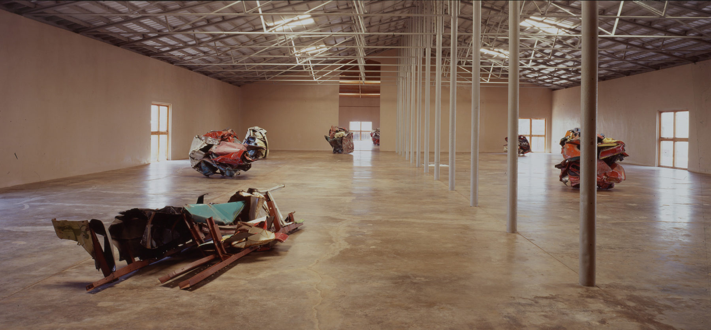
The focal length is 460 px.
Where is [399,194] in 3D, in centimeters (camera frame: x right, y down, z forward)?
(93, 61, 967)

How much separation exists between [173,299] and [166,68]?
17830 mm

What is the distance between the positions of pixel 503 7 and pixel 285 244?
11694 mm

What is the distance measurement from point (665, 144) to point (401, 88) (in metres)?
12.3

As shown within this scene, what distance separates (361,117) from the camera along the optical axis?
42.7m

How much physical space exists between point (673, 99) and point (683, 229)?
15624mm

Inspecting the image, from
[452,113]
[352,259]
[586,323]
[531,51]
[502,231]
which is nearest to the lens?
[586,323]

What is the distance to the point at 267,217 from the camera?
17.9 ft

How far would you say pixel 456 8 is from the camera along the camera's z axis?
9117mm

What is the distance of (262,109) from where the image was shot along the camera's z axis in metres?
30.6

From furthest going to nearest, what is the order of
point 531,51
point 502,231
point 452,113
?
point 531,51
point 452,113
point 502,231

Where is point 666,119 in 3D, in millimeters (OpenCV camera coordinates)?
(13077, -1904, 19547)

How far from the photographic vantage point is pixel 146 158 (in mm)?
17734

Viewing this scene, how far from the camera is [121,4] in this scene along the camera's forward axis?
482 inches

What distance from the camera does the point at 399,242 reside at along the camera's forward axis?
5398 millimetres

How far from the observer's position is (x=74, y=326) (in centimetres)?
301

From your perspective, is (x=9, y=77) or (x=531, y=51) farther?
(x=531, y=51)

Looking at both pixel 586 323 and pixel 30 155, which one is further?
pixel 30 155

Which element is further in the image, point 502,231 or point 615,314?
point 502,231

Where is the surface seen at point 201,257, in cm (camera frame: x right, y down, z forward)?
(-157, 95, 474)

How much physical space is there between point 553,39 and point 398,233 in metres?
14.6

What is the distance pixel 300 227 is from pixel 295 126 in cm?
2485

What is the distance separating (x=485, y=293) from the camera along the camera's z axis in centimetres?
366
